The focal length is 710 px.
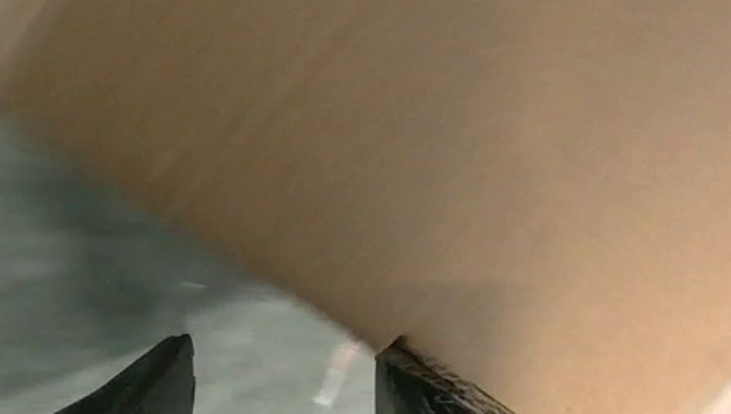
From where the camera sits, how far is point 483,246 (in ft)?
0.413

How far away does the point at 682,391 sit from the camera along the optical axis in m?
0.154

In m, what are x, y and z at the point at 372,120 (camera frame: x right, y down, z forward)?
(0.001, -0.013, 0.112)

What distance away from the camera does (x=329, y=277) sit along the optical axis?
0.120 metres

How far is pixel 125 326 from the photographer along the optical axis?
0.146m

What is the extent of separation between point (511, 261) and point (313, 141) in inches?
1.70

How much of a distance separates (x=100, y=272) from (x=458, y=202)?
7.2 centimetres

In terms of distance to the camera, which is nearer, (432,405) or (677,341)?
(432,405)

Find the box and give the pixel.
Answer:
(537,118)

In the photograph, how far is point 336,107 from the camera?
11.0cm

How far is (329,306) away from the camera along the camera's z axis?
122 mm

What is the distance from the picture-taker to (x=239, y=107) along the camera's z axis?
0.106 metres

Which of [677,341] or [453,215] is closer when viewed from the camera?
[453,215]

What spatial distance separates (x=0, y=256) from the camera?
125 millimetres

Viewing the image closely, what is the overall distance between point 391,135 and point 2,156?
0.218 feet

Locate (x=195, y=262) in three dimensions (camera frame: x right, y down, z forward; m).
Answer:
(-0.036, 0.012, 0.148)
